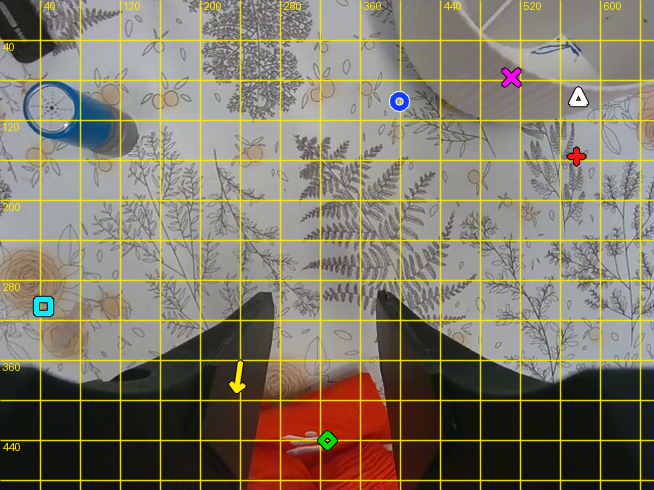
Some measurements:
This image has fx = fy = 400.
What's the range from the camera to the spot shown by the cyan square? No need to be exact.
About 256 mm

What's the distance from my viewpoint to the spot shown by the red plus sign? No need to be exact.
About 256 mm

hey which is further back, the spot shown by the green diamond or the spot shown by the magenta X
The spot shown by the green diamond

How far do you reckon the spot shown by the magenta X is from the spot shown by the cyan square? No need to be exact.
About 296 mm

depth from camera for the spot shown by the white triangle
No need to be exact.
About 167 mm

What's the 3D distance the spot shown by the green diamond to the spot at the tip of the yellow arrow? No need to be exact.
About 191 mm

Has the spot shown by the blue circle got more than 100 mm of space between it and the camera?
Yes

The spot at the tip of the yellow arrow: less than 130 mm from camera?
Yes

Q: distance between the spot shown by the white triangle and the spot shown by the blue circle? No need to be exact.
About 107 mm

